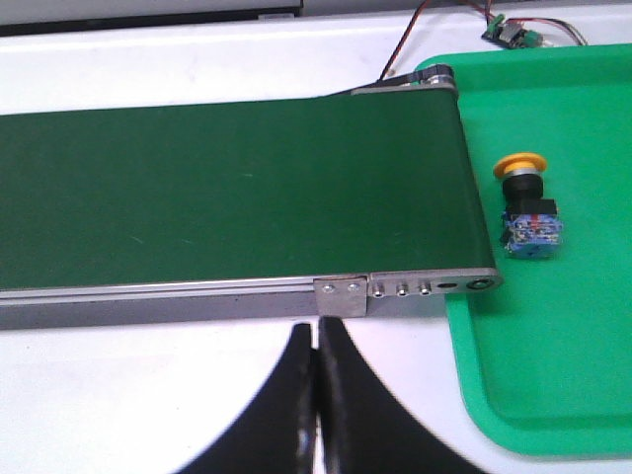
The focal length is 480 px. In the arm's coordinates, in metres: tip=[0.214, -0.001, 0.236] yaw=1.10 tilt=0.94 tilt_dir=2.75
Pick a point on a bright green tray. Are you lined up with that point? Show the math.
Bright green tray: at (543, 343)
Going straight down, the gripper lands at: (366, 469)
Error right in the picture ~ 0.125 m
Error up in the picture ~ 0.072 m
Picture right, in the arm's axes = (cos(yaw), sin(yaw)) = (cos(1.10), sin(1.10)) = (0.454, 0.891)
Picture up, in the arm's axes = (-sin(yaw), cos(yaw)) = (-0.891, 0.454)
Move = error right * picture right + error up * picture up = 0.125 * (0.454, 0.891) + 0.072 * (-0.891, 0.454) = (-0.007, 0.144) m
Goal = tip + move = (0.214, -0.001) + (-0.007, 0.144) = (0.207, 0.143) m
Length of the move = sqrt((-0.007)**2 + 0.144**2) = 0.144 m
Lined up (within 0.02 m)? 0.144 >= 0.02, so no
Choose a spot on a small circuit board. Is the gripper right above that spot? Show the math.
Small circuit board: at (504, 34)
Going straight down, the gripper lands at: (366, 469)
Error right in the picture ~ 0.162 m
Error up in the picture ~ 0.363 m
Picture right, in the arm's axes = (cos(yaw), sin(yaw)) = (cos(1.10), sin(1.10)) = (0.454, 0.891)
Picture up, in the arm's axes = (-sin(yaw), cos(yaw)) = (-0.891, 0.454)
Move = error right * picture right + error up * picture up = 0.162 * (0.454, 0.891) + 0.363 * (-0.891, 0.454) = (-0.250, 0.309) m
Goal = tip + move = (0.214, -0.001) + (-0.250, 0.309) = (-0.036, 0.308) m
Length of the move = sqrt((-0.250)**2 + 0.309**2) = 0.397 m
Lined up (within 0.02 m)? 0.397 >= 0.02, so no
